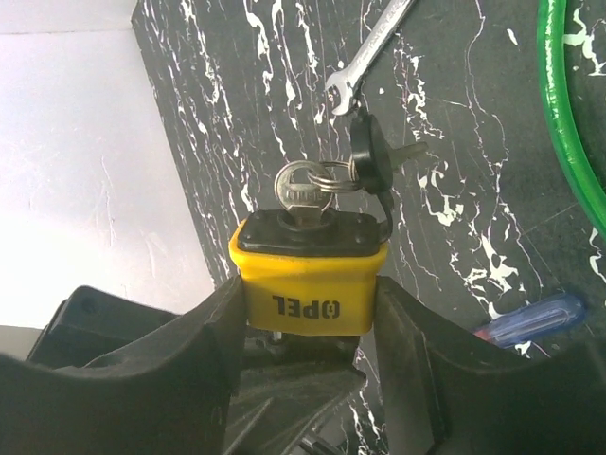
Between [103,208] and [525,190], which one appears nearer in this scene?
[525,190]

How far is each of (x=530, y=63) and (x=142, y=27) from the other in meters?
0.663

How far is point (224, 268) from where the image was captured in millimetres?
707

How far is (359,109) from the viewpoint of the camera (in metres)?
0.326

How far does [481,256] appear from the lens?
27.1 cm

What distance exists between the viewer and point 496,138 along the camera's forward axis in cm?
23.9

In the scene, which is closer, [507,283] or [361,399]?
[507,283]

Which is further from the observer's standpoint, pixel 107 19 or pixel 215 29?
pixel 107 19

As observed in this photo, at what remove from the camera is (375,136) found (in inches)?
4.65

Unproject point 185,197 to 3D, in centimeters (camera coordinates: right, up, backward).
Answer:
(-21.7, 5.5, -76.7)

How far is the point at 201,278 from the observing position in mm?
835

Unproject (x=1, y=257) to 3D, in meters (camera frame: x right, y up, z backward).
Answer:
(-0.481, -0.048, -0.666)

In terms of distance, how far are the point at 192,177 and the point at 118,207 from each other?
0.168 meters

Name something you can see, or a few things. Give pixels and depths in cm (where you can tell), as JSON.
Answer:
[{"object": "yellow opel padlock", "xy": [309, 279], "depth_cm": 12.8}, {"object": "black-headed spare key", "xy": [369, 153], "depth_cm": 11.4}, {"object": "key ring", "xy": [331, 183]}, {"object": "small silver key", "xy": [302, 198], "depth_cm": 12.6}]

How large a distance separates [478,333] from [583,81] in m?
0.168

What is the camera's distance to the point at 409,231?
1.049ft

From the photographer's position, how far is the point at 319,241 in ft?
0.413

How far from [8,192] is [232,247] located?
2.325 ft
